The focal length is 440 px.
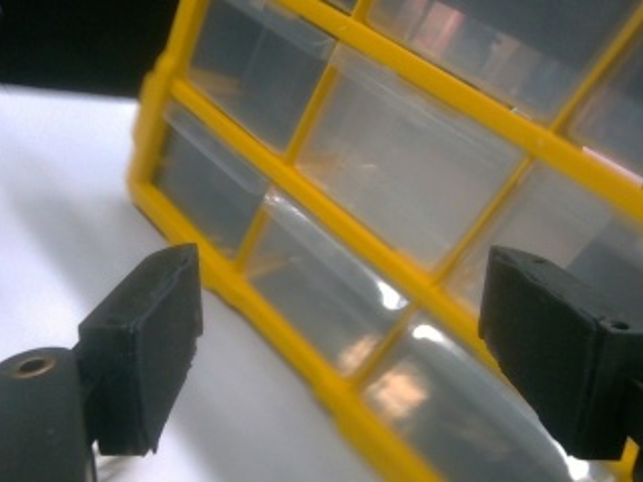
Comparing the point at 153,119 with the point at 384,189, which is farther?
the point at 153,119

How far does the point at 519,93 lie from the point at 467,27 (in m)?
0.04

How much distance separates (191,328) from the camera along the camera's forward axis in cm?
8.7

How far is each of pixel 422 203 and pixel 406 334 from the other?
0.249 feet

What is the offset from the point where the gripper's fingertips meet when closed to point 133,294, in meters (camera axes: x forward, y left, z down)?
(-0.040, 0.035, 0.003)

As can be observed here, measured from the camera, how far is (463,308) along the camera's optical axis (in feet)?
0.78

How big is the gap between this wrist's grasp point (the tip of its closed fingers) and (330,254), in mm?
159

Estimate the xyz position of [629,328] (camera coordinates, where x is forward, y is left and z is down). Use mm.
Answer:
(68, -47, 13)

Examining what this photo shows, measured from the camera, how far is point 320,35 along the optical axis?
24.9cm

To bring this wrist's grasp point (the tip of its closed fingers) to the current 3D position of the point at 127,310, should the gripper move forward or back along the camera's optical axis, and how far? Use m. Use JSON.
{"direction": "back", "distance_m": 0.045}

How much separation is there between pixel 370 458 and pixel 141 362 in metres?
0.25

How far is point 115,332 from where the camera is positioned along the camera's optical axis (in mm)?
62

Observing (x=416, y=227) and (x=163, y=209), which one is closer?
(x=416, y=227)

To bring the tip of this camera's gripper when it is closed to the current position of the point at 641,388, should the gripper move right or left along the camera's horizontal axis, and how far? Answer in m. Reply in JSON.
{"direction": "right", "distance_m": 0.044}

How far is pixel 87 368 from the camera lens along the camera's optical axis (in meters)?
0.06

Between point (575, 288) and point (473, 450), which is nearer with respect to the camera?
point (575, 288)

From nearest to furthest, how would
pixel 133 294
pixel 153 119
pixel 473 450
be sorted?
pixel 133 294, pixel 473 450, pixel 153 119

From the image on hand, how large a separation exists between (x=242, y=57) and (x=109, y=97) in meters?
0.31

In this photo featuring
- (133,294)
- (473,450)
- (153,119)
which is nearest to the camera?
(133,294)

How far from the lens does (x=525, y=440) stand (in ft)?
0.75

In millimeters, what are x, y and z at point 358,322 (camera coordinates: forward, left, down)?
(280, -23, 52)

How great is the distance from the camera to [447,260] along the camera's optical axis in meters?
0.24

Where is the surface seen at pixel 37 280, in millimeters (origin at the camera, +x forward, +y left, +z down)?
(270, 182, 25)

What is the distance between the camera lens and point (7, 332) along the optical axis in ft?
0.76

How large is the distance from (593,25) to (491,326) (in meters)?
0.16

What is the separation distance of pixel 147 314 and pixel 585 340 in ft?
0.23

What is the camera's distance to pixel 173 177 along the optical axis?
14.16 inches
